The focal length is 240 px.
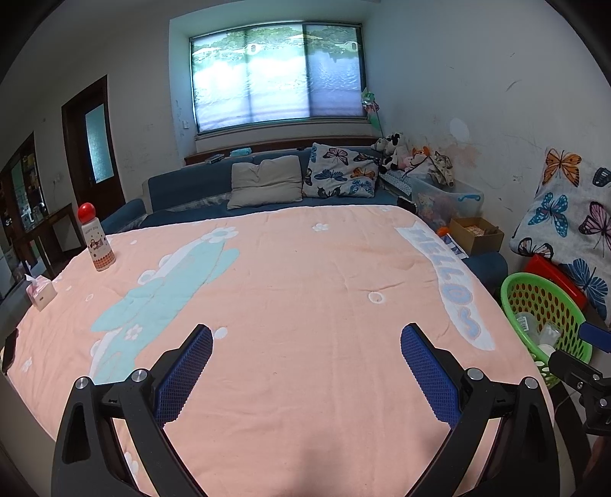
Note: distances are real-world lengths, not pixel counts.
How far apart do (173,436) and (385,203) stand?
169.6 centimetres

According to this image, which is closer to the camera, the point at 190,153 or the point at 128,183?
the point at 128,183

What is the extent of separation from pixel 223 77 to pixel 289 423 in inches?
121.33

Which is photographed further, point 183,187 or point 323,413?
point 183,187

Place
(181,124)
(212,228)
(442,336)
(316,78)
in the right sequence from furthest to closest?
1. (316,78)
2. (181,124)
3. (212,228)
4. (442,336)

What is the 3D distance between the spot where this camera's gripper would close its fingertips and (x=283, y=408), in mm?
146

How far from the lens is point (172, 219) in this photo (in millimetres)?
1739

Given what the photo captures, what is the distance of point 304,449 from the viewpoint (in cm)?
17.0

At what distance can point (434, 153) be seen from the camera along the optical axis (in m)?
1.406

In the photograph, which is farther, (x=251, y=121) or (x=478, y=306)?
(x=251, y=121)

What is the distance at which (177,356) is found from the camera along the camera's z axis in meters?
0.074

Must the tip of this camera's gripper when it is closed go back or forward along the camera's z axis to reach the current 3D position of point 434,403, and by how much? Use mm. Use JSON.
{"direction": "back", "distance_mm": 65}

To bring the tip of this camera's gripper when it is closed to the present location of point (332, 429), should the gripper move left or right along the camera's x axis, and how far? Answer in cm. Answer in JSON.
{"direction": "right", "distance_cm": 2.7}

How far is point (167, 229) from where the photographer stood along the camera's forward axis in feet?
2.169

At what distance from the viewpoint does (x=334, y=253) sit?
1.526ft

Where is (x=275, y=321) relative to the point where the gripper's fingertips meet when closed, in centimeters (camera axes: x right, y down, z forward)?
(-4.0, 5.1, 19.2)

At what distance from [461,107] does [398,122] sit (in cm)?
89.0

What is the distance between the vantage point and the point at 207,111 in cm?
222.5

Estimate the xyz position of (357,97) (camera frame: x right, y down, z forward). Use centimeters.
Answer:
(63.8, -196.3, 229.2)

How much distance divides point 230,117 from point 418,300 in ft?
9.313

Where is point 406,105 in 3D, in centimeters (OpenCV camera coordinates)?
(88.4, -135.0, 158.6)

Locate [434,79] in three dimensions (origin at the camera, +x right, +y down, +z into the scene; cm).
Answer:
(92.3, -128.0, 110.3)

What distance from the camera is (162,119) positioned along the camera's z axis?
1.634 meters

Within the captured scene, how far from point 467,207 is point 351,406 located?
1287mm

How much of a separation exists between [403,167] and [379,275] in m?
1.613

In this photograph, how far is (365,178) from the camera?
1.808 meters

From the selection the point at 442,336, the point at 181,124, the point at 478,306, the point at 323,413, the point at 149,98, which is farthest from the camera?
the point at 181,124
